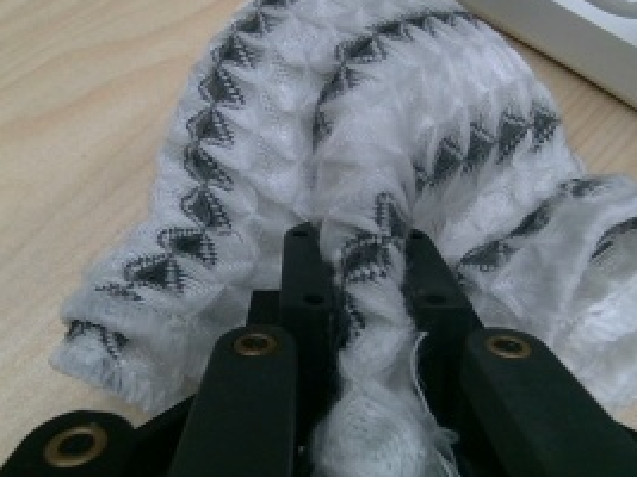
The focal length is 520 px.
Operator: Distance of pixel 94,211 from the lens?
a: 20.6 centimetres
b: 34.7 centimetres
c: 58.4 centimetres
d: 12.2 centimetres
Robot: d
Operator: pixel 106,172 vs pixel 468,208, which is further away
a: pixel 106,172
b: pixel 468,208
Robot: a
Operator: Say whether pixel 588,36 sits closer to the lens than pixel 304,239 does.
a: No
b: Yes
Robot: a
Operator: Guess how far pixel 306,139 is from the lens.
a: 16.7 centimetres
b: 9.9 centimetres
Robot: b
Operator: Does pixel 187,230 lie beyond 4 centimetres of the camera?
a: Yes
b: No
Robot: a
